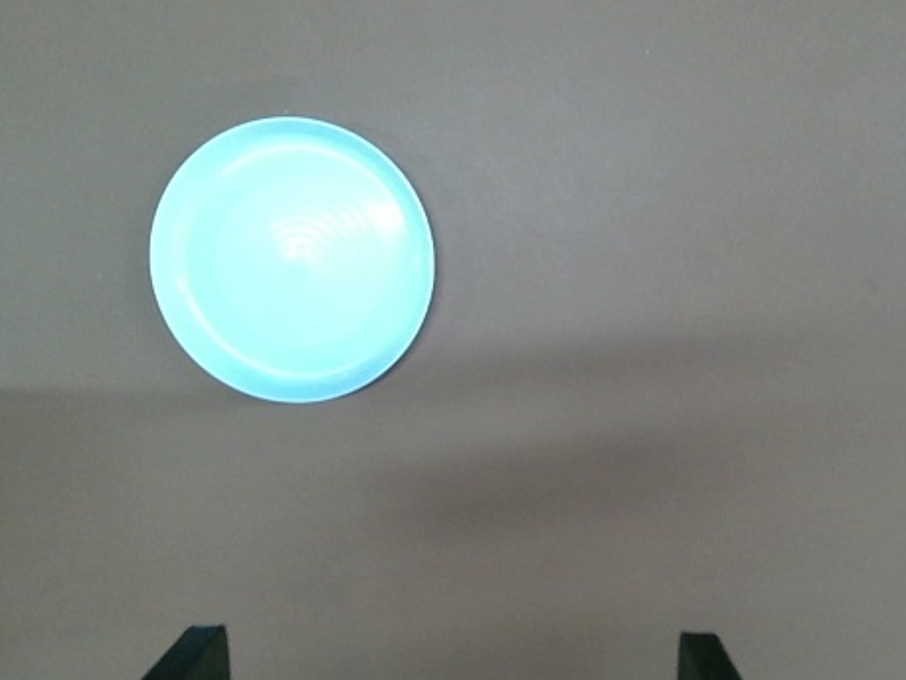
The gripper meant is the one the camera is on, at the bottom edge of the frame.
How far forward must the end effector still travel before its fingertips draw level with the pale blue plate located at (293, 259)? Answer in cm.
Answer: 36.2 cm
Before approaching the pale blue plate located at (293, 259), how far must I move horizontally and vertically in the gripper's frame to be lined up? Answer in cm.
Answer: 13.1 cm left; 9.4 cm up
